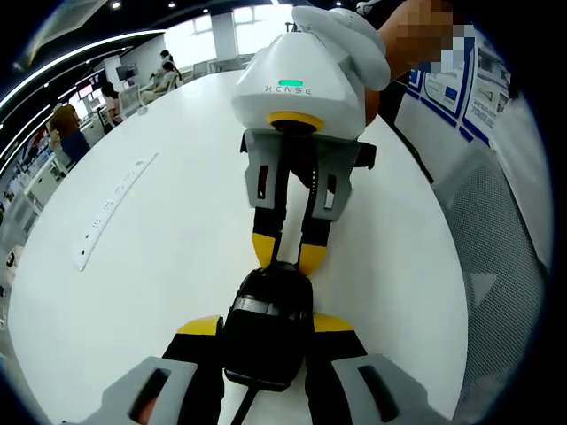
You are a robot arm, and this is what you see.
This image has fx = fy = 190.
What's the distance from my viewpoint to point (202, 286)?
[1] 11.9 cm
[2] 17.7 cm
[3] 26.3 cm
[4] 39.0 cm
[2]
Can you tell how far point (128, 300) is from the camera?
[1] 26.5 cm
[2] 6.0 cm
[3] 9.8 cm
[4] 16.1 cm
[4]
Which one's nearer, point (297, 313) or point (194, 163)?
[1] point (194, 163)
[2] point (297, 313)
[2]
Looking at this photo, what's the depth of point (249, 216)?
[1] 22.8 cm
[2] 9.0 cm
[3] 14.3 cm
[1]
